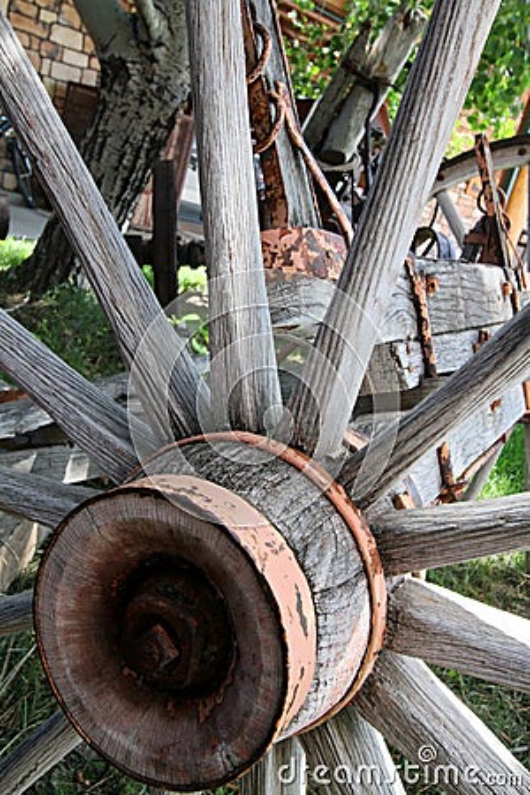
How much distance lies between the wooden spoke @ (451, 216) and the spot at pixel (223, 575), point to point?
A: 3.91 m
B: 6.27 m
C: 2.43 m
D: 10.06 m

C

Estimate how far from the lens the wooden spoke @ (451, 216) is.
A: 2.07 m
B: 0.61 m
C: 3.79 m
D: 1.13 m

C

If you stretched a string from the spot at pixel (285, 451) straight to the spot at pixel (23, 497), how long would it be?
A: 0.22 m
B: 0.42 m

B

